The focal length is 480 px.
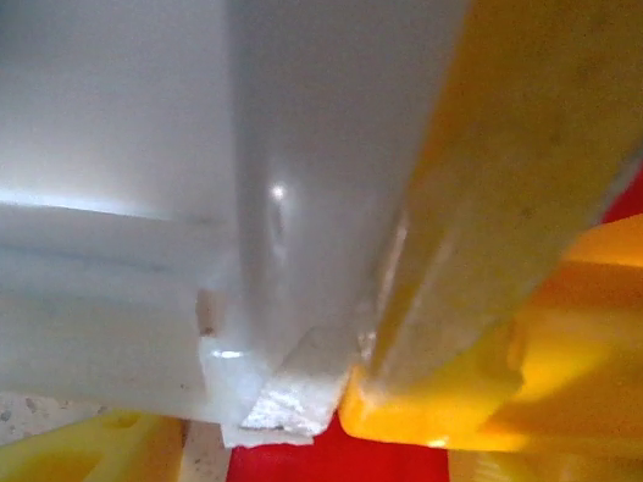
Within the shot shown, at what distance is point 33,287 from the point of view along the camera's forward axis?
48 millimetres

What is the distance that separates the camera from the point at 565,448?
0.062 m

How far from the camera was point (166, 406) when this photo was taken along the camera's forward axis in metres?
0.062

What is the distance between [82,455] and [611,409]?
7.2 cm

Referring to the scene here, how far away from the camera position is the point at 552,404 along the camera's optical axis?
58mm

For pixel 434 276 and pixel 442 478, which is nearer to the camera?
pixel 434 276

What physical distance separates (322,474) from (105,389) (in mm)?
33

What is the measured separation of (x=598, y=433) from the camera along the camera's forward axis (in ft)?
0.198

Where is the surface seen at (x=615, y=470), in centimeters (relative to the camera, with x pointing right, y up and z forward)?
(3.9, -3.0, 6.4)

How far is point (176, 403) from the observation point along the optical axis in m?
0.062

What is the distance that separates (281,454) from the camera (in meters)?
0.069

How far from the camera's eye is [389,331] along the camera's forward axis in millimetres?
54

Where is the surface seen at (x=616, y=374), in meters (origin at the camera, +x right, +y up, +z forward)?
(0.034, -0.015, 0.056)

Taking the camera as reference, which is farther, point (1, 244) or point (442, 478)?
point (442, 478)

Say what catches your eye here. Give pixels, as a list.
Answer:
- white bin (90,192)
- yellow bin (542,129)

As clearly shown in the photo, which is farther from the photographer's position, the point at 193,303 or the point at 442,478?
the point at 442,478
